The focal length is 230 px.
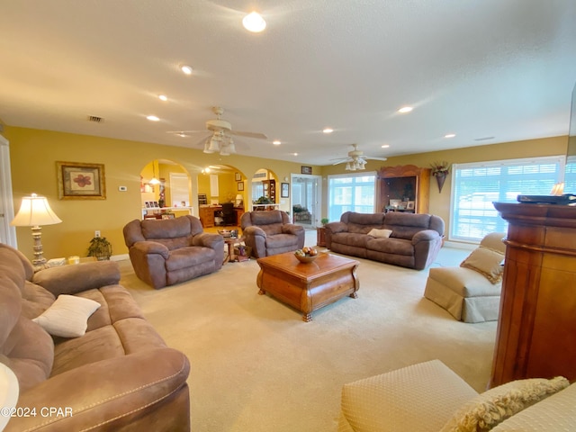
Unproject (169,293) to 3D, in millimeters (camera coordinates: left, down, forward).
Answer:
(1555, 1023, 3082)

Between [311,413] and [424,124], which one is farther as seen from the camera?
[424,124]

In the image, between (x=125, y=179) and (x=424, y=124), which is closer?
(x=424, y=124)

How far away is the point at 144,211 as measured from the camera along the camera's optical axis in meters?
5.23

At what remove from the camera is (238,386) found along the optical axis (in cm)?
161

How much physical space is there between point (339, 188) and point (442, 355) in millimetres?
6974

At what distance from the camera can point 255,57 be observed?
6.34ft

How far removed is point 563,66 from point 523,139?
3694 mm

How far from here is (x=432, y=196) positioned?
6117mm

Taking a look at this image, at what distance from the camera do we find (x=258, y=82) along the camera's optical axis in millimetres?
2355

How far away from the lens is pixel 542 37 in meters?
1.70

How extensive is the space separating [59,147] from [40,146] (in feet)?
0.77

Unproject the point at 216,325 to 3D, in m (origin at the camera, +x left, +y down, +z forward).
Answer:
(0.71, 1.09, 2.34)

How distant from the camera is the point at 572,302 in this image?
40.0 inches

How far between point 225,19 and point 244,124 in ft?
7.28

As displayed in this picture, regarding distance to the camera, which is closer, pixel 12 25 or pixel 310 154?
pixel 12 25

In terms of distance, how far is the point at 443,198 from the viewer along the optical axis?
19.5 ft

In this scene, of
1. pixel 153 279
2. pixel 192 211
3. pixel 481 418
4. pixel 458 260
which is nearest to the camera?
pixel 481 418

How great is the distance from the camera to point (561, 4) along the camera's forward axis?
4.64 ft

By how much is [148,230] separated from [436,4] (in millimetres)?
4181

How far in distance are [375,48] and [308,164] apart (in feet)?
21.3

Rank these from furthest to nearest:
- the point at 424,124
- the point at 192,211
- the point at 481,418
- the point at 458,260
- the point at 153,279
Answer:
1. the point at 192,211
2. the point at 458,260
3. the point at 424,124
4. the point at 153,279
5. the point at 481,418

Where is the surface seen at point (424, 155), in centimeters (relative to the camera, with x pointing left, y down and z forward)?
(-364, -162, 627)
